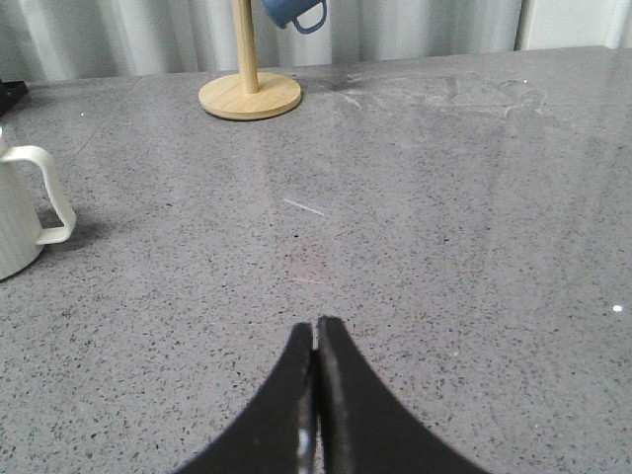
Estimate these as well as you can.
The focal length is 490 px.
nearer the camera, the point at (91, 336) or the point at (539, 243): point at (91, 336)
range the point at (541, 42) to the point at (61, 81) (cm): 70
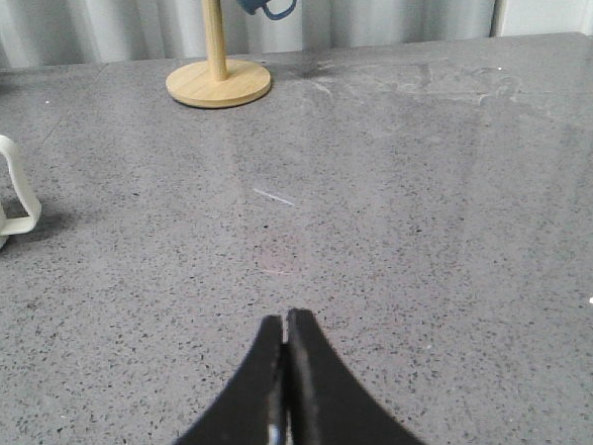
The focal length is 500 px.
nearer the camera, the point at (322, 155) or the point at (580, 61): point at (322, 155)
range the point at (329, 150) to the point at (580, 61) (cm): 38
